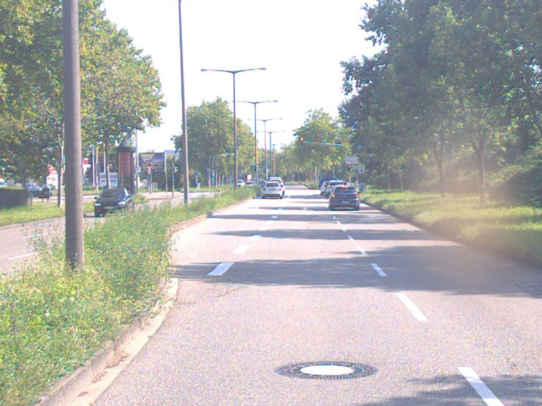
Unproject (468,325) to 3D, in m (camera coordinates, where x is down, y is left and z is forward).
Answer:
(1.29, -2.17, 11.02)

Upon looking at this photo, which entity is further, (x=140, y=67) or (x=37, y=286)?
(x=140, y=67)

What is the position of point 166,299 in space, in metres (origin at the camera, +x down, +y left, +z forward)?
(1.20, 1.37, 13.39)

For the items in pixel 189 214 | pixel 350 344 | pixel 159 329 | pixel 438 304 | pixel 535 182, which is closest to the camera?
pixel 350 344

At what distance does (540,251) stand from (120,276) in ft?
36.4

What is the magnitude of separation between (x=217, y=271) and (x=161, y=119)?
57.7 metres

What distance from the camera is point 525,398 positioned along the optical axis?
733cm

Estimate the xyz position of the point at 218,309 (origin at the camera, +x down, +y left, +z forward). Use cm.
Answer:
(124, 64, 1246)

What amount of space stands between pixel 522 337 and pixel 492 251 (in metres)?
13.7

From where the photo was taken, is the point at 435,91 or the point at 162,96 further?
the point at 162,96

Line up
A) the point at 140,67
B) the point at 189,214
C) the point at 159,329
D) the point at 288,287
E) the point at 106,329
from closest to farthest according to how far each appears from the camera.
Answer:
the point at 106,329 → the point at 159,329 → the point at 288,287 → the point at 189,214 → the point at 140,67

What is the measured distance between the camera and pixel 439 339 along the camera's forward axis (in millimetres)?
10019

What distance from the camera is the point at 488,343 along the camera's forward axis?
9.67 m

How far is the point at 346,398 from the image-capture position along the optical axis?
719 cm

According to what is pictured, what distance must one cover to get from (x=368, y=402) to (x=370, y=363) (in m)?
1.61

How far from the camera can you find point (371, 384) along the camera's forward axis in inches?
303

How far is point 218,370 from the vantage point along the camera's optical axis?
27.7 ft

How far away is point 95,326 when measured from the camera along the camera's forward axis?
8.79 meters

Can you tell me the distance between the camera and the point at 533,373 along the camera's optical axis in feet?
26.8

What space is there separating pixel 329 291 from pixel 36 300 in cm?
578

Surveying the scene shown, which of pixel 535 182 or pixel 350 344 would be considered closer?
pixel 350 344

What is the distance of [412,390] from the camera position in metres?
7.45

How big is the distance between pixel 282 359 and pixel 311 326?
1952 millimetres
